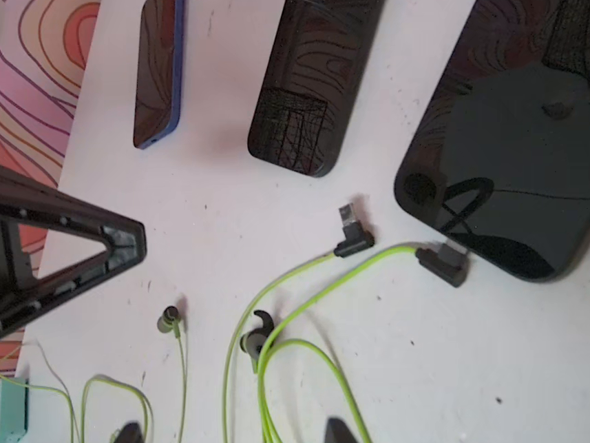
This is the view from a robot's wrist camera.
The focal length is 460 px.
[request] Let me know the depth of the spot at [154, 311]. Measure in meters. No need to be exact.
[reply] About 0.35 m
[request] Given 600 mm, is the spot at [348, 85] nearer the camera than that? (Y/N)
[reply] Y
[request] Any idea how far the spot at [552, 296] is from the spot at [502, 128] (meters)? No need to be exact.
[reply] About 0.06 m
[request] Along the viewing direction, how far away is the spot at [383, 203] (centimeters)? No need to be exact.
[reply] About 22 cm
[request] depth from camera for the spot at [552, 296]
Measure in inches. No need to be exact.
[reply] About 7 in
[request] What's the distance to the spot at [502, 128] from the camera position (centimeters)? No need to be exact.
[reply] About 18 cm
